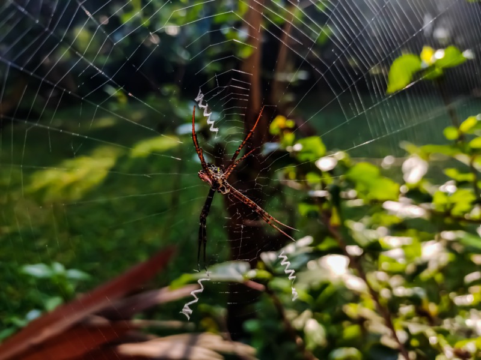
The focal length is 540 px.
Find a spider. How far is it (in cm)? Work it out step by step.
Location: (225, 187)
Endpoints: (194, 105), (206, 267)
Span in the image = √((206 − 194)² + (267 − 105)²) = 162 px
Physical span ≈ 5.5 cm
Depth = focal length × physical span ÷ span in the image = 540 × 5.5 ÷ 162 = 18.3 cm
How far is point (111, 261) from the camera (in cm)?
27.0
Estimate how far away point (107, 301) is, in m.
0.175
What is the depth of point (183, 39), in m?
0.224
